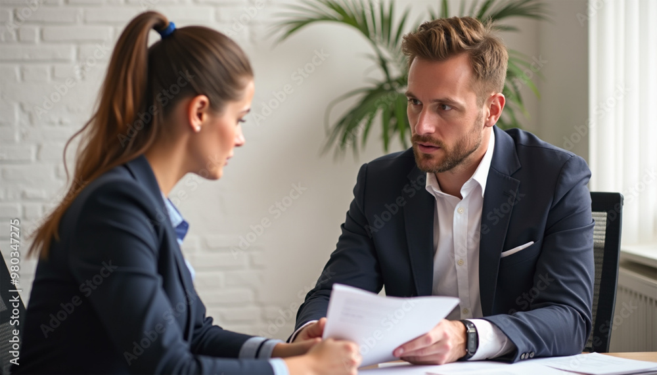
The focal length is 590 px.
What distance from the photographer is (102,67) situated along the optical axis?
273 centimetres

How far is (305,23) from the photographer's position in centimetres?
251

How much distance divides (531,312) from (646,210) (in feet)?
4.01

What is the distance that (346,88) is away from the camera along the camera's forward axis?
2.84 metres

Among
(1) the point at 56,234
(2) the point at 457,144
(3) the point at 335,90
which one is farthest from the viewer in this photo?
(3) the point at 335,90

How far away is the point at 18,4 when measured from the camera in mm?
2656

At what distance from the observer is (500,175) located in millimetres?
1606

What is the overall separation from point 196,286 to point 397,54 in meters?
1.43

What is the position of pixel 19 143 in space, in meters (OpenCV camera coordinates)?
(-1.41, -0.20, 2.69)

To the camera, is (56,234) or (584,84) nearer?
(56,234)

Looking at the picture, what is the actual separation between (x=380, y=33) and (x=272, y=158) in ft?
2.52

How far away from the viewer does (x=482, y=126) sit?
5.51 ft

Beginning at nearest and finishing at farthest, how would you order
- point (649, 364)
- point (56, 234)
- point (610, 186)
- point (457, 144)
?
1. point (56, 234)
2. point (649, 364)
3. point (457, 144)
4. point (610, 186)

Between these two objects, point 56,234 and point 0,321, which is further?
point 0,321

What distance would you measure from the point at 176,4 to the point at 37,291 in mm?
2041

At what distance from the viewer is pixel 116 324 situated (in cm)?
88

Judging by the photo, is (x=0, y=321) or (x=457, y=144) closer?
(x=0, y=321)

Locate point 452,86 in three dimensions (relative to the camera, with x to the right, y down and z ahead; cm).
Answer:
(34, -28, 161)

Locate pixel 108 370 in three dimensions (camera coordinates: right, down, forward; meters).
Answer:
(-0.36, 0.30, 0.96)

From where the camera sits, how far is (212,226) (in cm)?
281

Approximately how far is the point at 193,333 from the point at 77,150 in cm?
43

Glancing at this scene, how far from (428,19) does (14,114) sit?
1.99m

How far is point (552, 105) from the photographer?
2.79 metres
